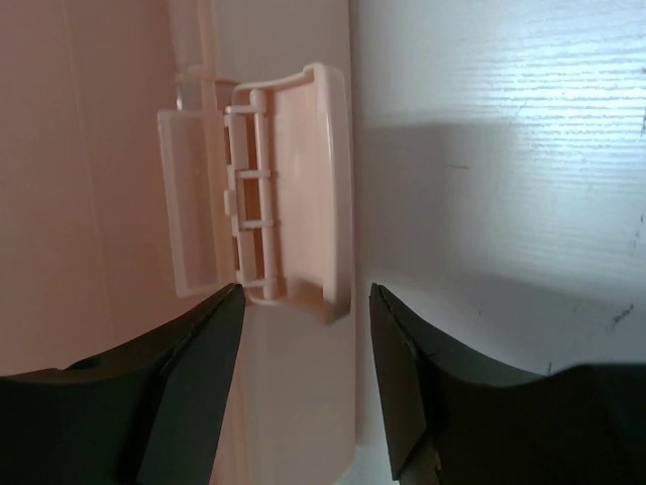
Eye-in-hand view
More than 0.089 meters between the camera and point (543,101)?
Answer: yes
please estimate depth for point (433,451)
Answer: 7.1 centimeters
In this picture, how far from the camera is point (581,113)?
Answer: 16.2 centimeters
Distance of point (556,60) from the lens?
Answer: 16.5 centimeters
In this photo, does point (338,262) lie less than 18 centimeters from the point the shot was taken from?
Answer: yes
